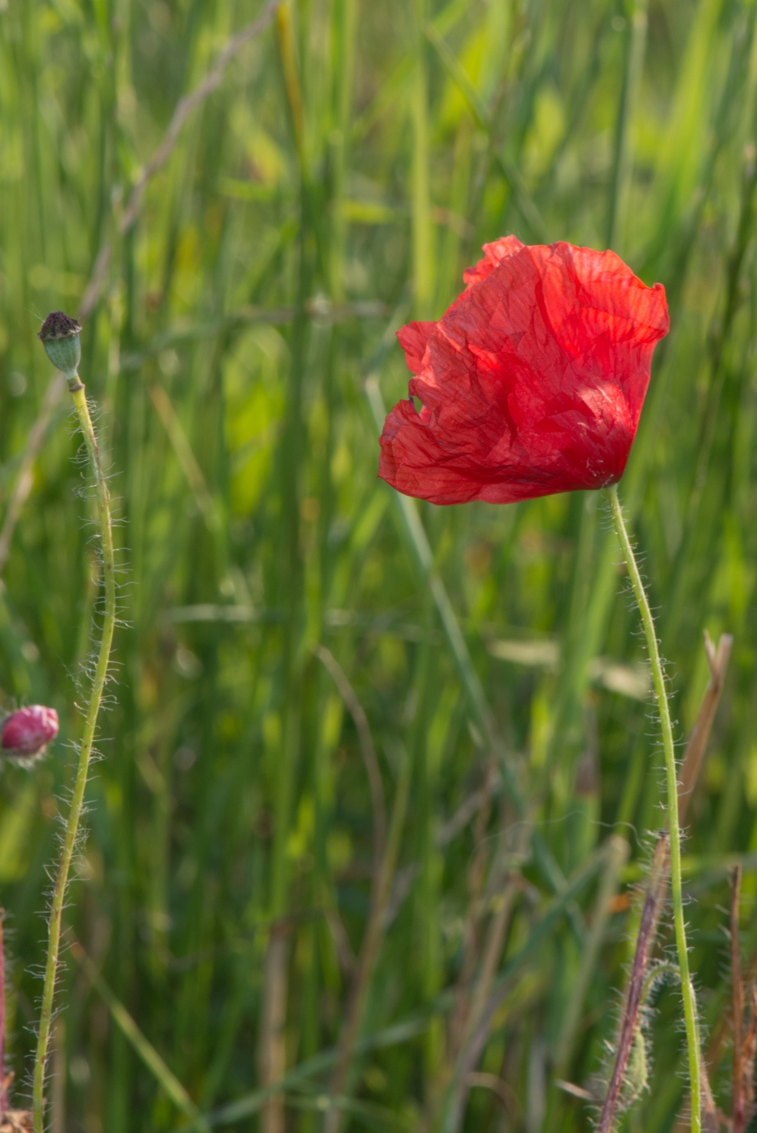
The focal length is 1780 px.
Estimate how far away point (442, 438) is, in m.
0.367
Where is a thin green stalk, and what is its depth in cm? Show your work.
Position in the image: (83, 752)
Endpoints: (38, 1132), (77, 379)
Apparent size = √((77 - 38)² + (1132 - 379)²) = 754 px
True size ≈ 14.5 cm
Depth = focal length · true size / apparent size = 1780 · 14.5 / 754 = 34.2 cm
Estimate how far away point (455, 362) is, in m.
0.365
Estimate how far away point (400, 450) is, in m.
0.367
